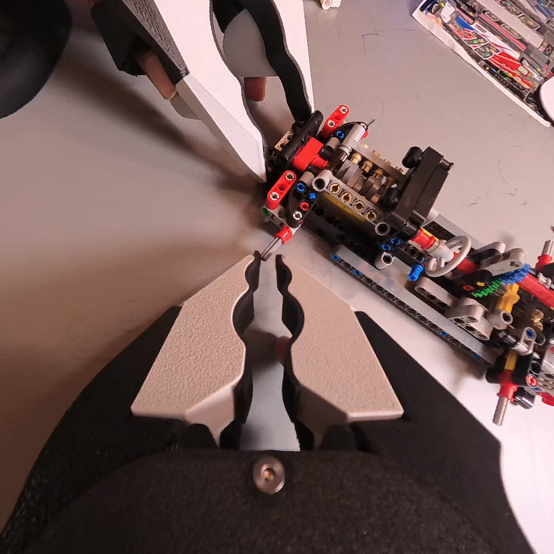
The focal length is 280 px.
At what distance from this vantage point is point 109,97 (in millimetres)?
174

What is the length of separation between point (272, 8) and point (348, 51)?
12.6 cm

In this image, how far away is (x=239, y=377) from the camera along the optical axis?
0.07 meters

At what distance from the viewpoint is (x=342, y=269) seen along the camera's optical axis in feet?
0.57

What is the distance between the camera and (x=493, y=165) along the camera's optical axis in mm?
230

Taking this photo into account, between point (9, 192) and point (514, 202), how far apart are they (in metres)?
0.34

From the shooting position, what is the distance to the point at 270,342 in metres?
0.15

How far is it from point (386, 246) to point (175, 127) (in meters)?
0.15

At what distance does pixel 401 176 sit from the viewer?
0.510ft

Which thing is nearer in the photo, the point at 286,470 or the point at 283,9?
the point at 286,470

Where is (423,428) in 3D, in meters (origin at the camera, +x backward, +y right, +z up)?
(-0.061, 0.033, -0.034)

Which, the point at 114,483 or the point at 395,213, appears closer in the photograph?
the point at 114,483

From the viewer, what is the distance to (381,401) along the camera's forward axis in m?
0.07

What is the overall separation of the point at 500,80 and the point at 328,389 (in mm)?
345

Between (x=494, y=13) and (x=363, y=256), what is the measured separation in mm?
332

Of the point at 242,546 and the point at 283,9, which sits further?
the point at 283,9

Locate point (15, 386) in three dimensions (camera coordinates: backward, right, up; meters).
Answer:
(-0.123, -0.119, -0.050)

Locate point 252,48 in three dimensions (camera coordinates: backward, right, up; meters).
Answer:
(-0.161, -0.014, 0.131)

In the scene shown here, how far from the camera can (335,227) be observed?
0.16 metres

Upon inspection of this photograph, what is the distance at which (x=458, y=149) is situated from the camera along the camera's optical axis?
227mm

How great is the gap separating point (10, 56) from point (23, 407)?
0.18 m
